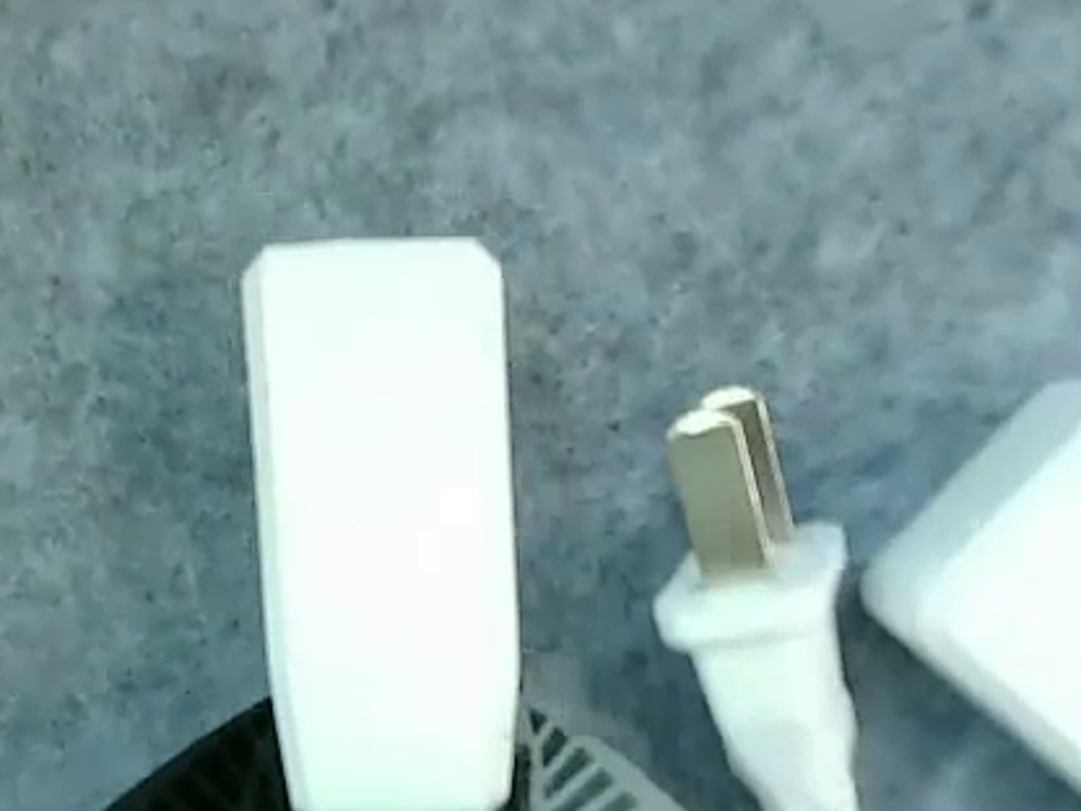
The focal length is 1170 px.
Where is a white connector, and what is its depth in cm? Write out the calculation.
Pixel: (378, 336)
Opposite edges: (262, 570), (514, 558)
Apparent span = sqrt((514 - 262)^2 + (570 - 558)^2) = 252 px
Actual span: about 2.2 cm
Distance = focal length * actual span / apparent span = 1170 * 2.2 / 252 = 10.2 cm
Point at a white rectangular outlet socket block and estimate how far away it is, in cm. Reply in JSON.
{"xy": [1058, 580], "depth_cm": 8.7}
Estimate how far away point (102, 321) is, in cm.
11.5
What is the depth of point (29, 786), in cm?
12.5
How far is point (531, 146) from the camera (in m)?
0.105
